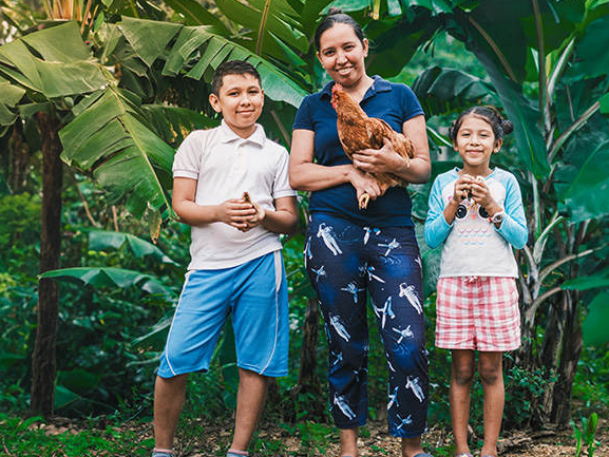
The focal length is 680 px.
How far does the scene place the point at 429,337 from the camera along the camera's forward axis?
4445mm

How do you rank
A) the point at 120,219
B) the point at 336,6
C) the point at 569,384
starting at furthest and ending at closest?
the point at 120,219 > the point at 569,384 > the point at 336,6

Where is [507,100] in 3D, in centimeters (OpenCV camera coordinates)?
(110, -70, 366)

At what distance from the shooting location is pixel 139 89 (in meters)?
4.22

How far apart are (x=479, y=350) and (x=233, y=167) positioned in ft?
4.46

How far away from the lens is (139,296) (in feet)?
19.2

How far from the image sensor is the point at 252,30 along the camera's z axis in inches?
161

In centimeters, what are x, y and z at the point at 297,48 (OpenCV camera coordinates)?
(-4, -107, 404)

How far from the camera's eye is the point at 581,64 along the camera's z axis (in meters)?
3.89

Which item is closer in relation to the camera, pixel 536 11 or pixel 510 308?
pixel 510 308

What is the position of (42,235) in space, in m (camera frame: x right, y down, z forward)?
(-1.82, 0.05, 4.88)

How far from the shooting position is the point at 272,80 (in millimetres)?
3550

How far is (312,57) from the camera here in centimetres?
423

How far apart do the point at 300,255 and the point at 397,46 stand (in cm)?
176

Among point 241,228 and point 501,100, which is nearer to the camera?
point 241,228

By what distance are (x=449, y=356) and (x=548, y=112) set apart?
63.7 inches

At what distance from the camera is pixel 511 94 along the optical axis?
12.2 feet

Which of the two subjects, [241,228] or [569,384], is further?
[569,384]

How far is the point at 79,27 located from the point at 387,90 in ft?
7.35

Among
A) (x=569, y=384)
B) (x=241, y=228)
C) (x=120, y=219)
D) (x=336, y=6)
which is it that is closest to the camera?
(x=241, y=228)

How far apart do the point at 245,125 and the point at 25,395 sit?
3.57 meters

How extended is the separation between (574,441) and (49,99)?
364 cm

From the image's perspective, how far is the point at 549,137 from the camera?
4052 mm
